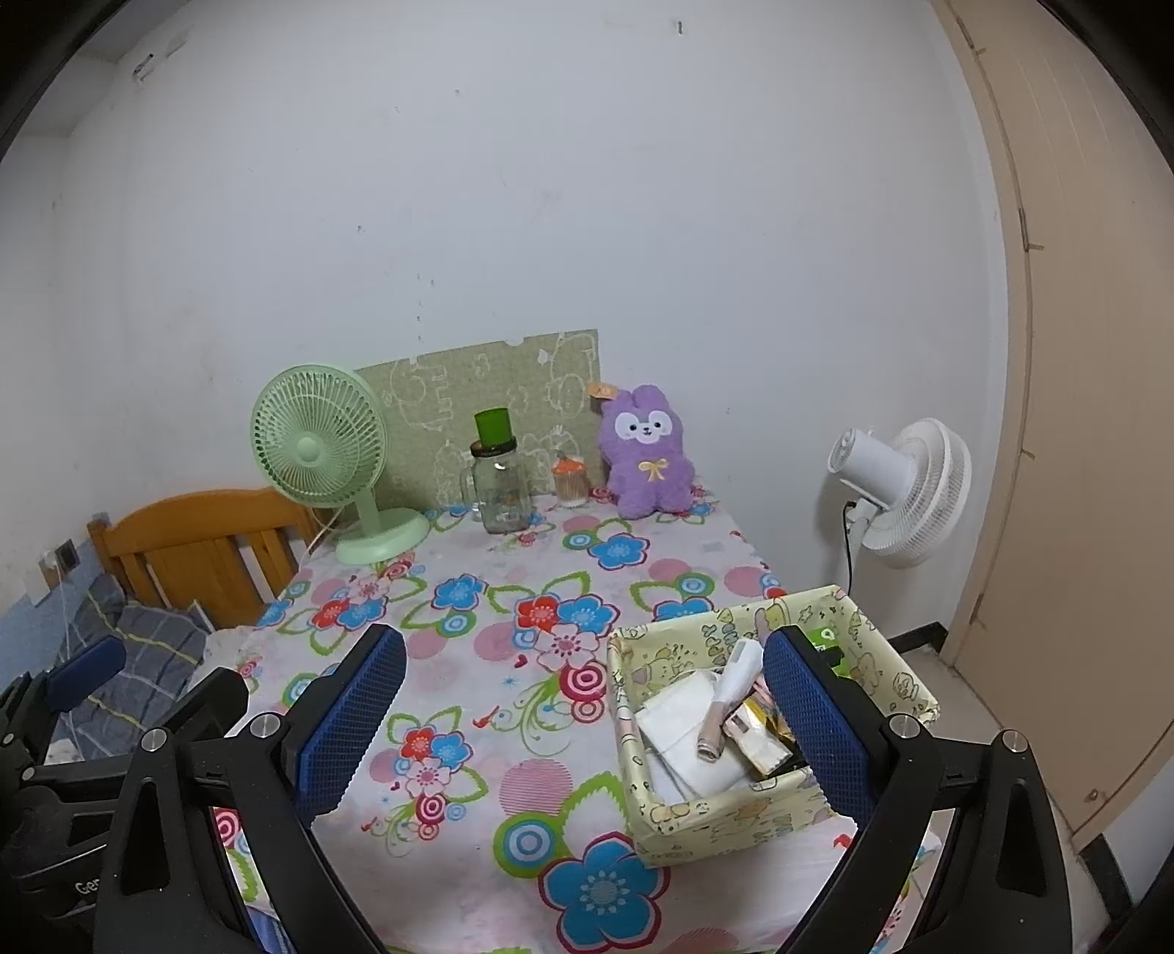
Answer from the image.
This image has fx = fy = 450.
Suppose the purple plush toy is rotated so it points at the green fan seen at (320, 432). Does it then point right or left in the camera's view? -> left
If the left and right halves of the photo were swapped, would the green fan seen at (320, 432) end up in the right half? -> yes
Suppose a robot drags the white fan seen at (910, 485) a little to the left. Relative to the image, is that toward the centre or away from the centre? -> toward the centre
With x increasing rightward in the image, would sorting the list [the white fan seen at (910, 485), the purple plush toy] by descending x leave it unchanged? -> yes
